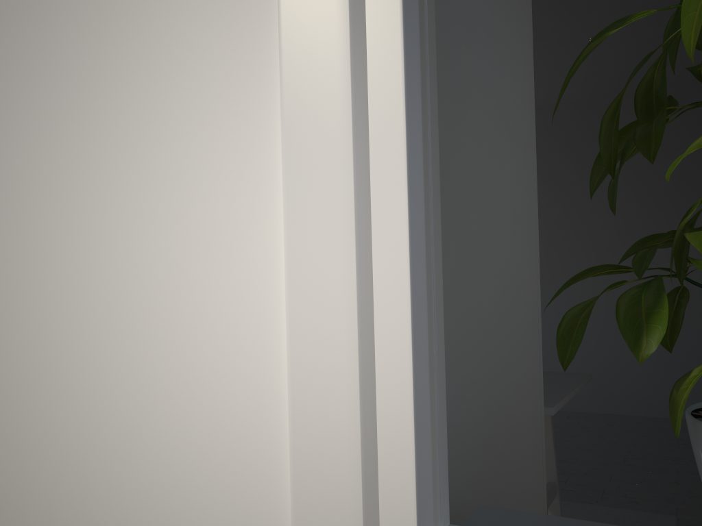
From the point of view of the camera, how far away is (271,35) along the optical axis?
31 cm

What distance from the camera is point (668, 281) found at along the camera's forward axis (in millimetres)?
4685

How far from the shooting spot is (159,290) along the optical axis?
0.35 meters

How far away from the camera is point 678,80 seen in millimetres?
4599

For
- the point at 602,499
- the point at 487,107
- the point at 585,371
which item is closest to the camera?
the point at 487,107

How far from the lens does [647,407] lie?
476cm

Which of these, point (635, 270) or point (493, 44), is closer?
point (635, 270)

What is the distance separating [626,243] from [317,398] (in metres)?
5.06

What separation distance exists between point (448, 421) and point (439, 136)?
10.7 inches

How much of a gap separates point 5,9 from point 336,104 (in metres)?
0.29

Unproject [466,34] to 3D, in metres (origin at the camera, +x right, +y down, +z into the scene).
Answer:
(0.13, -0.27, 0.66)

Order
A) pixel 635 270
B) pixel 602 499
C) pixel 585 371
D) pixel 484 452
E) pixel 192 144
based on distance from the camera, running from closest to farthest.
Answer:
1. pixel 192 144
2. pixel 635 270
3. pixel 484 452
4. pixel 602 499
5. pixel 585 371

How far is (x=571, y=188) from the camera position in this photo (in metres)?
5.03

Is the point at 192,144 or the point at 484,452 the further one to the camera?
the point at 484,452

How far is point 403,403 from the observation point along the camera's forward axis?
0.89 ft

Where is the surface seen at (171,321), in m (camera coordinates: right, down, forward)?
(-0.10, 0.02, 0.35)

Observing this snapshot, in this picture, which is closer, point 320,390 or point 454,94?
point 320,390

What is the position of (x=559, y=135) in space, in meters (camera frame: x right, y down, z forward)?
(1.74, -1.26, 5.07)

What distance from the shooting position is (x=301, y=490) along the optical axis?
0.97 feet

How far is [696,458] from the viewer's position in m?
0.37

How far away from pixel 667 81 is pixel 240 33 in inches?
203

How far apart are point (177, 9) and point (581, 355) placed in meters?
5.11

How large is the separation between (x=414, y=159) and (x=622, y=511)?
9.67ft
